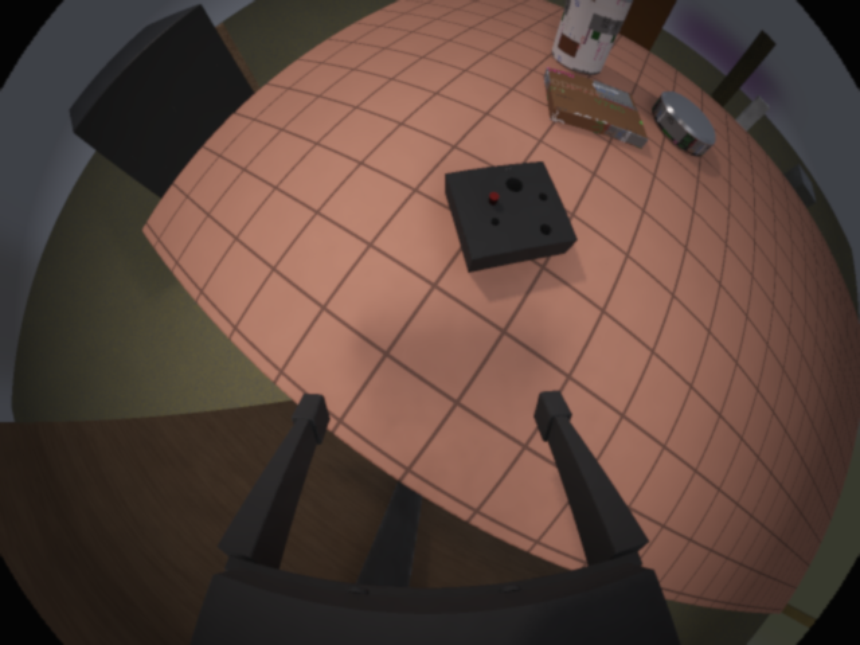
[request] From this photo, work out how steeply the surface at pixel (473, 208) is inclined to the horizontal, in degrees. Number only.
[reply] 0
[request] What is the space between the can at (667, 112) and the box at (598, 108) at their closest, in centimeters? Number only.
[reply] 3.4
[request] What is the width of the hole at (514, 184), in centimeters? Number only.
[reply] 1.3
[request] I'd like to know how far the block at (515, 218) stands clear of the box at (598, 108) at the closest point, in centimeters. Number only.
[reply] 8.3
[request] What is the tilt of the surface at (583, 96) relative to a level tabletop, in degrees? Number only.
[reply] 0
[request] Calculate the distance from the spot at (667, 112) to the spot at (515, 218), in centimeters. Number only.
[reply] 26.2
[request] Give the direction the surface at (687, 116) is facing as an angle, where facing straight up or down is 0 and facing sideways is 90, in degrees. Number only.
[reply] 1
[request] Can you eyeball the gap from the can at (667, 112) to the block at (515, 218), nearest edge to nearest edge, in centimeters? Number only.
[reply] 20.6
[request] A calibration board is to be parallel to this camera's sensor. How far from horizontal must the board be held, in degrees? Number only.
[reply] 10
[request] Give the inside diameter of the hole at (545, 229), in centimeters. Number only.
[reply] 0.8
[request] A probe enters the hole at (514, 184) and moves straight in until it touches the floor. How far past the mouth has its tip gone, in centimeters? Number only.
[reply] 1.5
